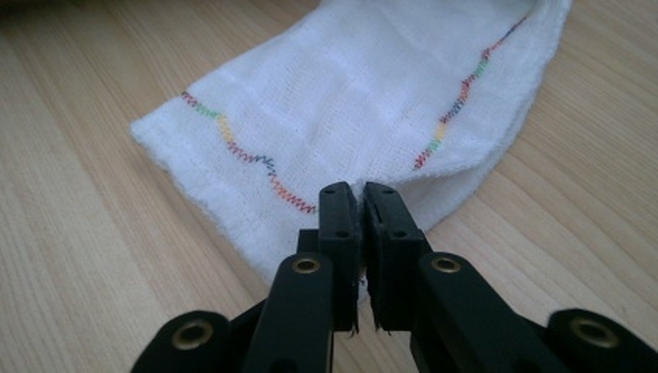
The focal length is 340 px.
The estimated depth of the cloth seen at (349, 100) from the camera is 17.0 cm.
Of the surface at (301, 163) and the surface at (353, 47), the one sitting further away is the surface at (353, 47).
From the surface at (146, 45) to the cloth seen at (349, 100) it is 11.9 cm.
From the viewpoint of this photo, the surface at (78, 352) is 11.8 cm away.
